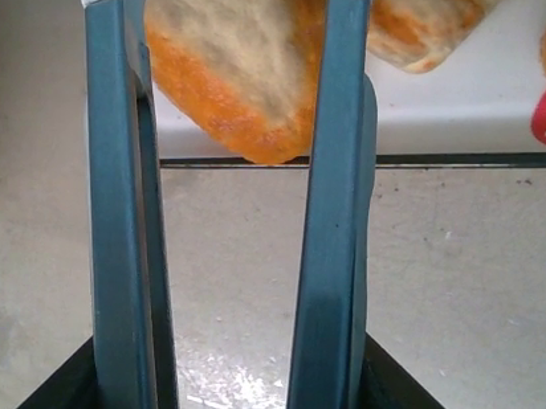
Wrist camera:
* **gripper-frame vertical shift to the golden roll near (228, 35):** up: 2.4 cm
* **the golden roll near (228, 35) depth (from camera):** 21.7 cm
